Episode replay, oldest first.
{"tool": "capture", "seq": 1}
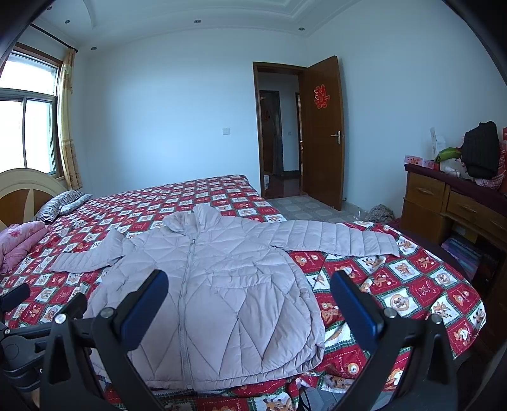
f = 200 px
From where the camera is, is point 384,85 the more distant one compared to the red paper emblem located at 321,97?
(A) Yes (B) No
B

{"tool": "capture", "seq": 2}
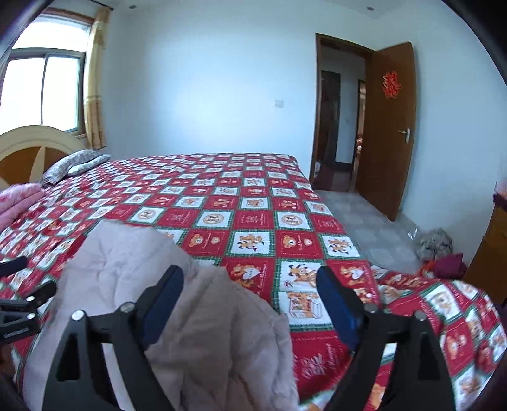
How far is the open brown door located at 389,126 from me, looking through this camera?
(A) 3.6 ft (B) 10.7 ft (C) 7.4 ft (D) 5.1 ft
D

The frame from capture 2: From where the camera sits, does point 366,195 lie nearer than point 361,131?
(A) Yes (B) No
A

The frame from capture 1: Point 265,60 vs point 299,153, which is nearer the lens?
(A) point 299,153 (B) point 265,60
B

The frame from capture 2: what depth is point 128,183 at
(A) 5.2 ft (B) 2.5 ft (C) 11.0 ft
B

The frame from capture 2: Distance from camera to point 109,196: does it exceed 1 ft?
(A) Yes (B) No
A

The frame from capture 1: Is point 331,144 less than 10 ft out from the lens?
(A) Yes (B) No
A

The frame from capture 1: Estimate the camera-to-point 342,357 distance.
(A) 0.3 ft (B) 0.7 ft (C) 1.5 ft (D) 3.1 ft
B

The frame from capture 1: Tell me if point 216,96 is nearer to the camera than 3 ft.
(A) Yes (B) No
B

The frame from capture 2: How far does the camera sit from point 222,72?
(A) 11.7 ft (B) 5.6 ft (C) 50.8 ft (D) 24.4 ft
B

